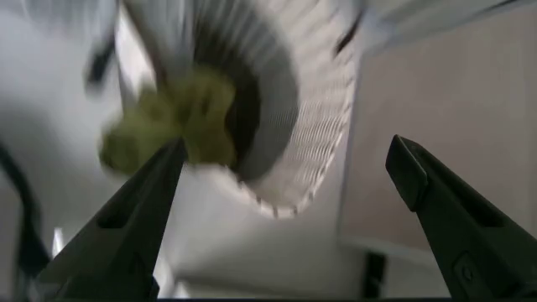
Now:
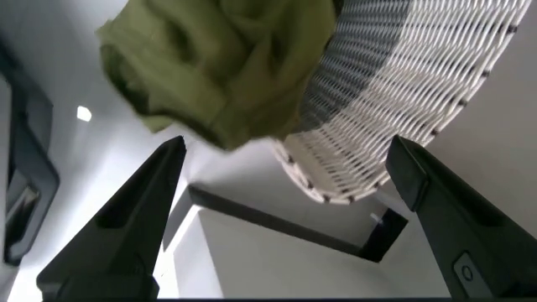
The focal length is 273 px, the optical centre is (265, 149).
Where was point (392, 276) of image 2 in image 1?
out of view
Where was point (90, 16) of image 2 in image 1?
[68, 127]
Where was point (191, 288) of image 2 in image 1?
out of view
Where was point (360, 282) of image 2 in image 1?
out of view
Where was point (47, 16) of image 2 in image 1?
[32, 133]
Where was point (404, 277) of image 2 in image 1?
out of view
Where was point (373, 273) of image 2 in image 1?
out of view
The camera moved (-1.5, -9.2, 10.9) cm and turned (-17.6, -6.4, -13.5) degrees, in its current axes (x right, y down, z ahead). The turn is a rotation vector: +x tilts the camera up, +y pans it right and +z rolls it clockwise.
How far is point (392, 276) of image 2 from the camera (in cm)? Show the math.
In image 1: out of view, so can't triangulate
Estimated depth ~ 97.3 cm
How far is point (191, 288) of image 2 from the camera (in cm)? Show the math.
In image 1: out of view, so can't triangulate
Estimated depth ~ 48.7 cm
